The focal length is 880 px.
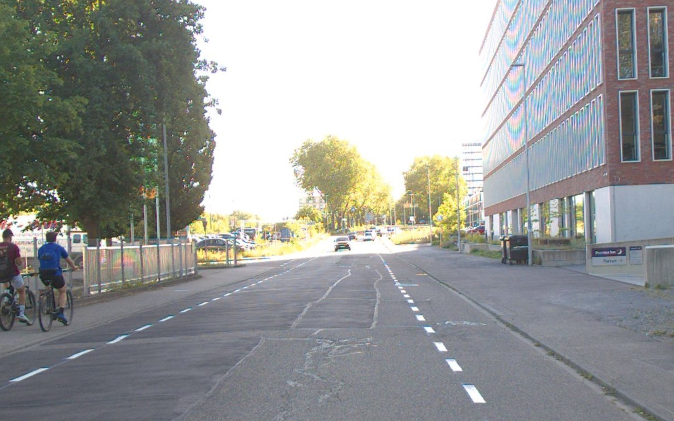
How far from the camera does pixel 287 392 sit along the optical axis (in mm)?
8716

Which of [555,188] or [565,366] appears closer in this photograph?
[565,366]

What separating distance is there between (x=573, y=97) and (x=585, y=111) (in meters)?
3.22

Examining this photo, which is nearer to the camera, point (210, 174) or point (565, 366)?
point (565, 366)

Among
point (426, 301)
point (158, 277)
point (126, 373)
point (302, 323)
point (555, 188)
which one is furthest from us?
point (555, 188)

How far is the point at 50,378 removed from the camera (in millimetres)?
10592

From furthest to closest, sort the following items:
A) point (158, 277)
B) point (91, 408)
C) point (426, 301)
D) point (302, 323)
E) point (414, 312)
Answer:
point (158, 277)
point (426, 301)
point (414, 312)
point (302, 323)
point (91, 408)

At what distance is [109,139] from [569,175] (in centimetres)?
2826

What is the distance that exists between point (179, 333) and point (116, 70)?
12913 millimetres

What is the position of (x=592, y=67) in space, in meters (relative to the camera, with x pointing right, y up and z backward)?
(11.76, 6.31, -40.30)

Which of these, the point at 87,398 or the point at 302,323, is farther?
the point at 302,323

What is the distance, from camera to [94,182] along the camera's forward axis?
24615 mm

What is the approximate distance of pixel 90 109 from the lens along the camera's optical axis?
2464 centimetres

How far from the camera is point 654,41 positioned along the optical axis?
44678mm

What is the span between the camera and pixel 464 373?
9.73 m

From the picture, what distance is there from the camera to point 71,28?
25.7 meters

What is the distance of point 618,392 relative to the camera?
8778 mm

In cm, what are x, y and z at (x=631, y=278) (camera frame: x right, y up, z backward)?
(883, -194, -2597)

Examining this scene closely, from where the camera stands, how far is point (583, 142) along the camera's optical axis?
4300cm

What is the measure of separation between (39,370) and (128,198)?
1833 cm

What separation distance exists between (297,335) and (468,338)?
2660 mm

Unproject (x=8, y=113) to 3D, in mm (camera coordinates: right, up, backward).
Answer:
(-6940, 1958, -19215)

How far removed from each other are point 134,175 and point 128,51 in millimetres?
3662
